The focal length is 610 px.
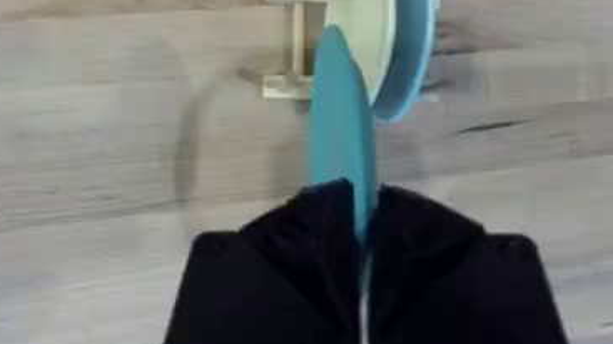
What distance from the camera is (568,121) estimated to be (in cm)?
47.1

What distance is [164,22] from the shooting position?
0.425 metres

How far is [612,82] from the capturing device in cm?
47.4

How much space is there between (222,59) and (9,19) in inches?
5.43

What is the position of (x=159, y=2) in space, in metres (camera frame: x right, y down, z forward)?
(-0.100, -0.116, 0.424)

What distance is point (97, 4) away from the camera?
419 mm

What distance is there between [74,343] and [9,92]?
173 mm

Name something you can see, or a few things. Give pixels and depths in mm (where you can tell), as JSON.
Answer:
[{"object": "dish rack", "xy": [299, 29], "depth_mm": 428}, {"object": "turquoise plate", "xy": [341, 127]}]

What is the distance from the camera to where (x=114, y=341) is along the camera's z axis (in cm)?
43.5

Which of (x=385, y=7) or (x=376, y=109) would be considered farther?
(x=376, y=109)

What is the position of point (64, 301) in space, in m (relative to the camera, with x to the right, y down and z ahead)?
(-0.162, 0.087, 0.429)

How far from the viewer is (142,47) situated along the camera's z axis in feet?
1.393

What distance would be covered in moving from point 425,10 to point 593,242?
27.1 cm

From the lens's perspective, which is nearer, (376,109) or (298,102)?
(376,109)

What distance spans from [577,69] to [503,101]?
6.8 centimetres

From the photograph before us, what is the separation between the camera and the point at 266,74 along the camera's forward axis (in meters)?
0.436

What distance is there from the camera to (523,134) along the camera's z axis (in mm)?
467

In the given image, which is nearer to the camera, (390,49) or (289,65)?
(390,49)
